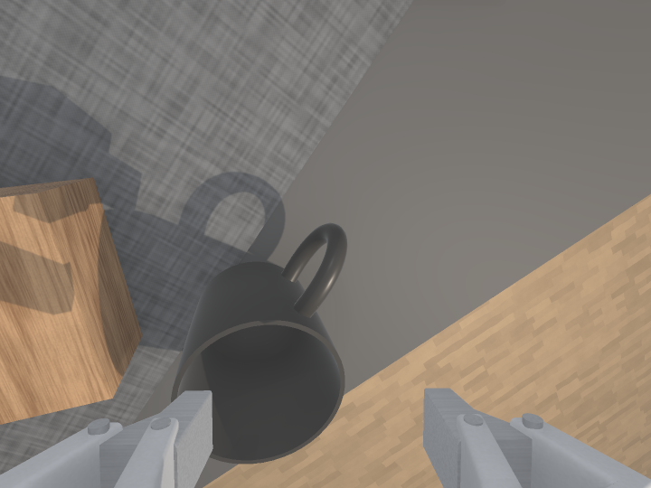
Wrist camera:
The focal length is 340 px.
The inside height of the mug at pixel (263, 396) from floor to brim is 0.073 metres.
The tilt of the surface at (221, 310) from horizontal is 89°.
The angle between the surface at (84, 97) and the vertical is 90°.
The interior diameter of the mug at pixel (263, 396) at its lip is 0.070 metres.
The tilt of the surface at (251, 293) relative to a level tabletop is 89°.
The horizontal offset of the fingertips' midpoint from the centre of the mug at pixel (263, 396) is 0.028 metres.
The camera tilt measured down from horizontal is 68°.
